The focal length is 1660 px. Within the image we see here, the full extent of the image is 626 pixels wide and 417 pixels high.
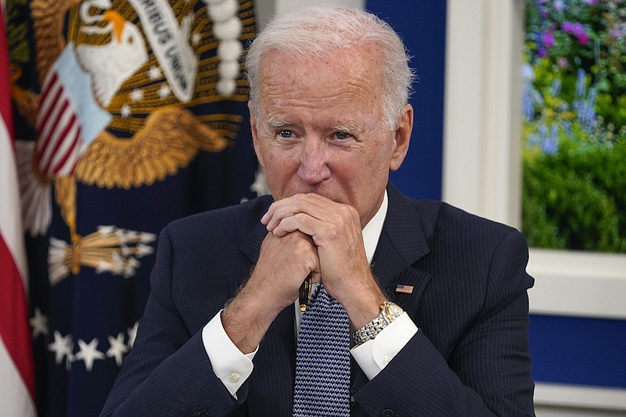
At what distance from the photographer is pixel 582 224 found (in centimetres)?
640

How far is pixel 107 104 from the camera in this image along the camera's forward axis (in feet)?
18.3

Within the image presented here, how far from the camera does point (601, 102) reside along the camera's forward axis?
249 inches

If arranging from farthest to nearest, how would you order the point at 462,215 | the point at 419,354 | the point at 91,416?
the point at 91,416 → the point at 462,215 → the point at 419,354

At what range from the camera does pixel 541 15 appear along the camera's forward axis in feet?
20.8

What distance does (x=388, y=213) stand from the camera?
3.90 m

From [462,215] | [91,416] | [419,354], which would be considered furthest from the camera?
[91,416]

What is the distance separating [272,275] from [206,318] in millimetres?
464

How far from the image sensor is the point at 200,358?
10.8ft

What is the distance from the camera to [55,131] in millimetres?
5660

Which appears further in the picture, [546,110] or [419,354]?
[546,110]

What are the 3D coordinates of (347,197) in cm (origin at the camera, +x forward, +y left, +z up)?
(345, -7, 2)

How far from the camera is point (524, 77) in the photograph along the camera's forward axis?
20.9ft

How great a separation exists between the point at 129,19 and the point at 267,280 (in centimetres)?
241

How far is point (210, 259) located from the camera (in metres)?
3.94

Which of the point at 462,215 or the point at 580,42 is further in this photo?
the point at 580,42

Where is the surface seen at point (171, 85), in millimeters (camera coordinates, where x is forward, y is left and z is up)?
(5613, 478, 416)

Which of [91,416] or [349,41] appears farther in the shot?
[91,416]

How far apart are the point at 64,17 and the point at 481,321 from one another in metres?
2.41

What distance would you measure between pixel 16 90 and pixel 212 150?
71 centimetres

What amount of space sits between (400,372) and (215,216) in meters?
1.10

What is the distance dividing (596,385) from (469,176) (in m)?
0.90

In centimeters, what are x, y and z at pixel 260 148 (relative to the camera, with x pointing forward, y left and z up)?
(356, 11, 13)
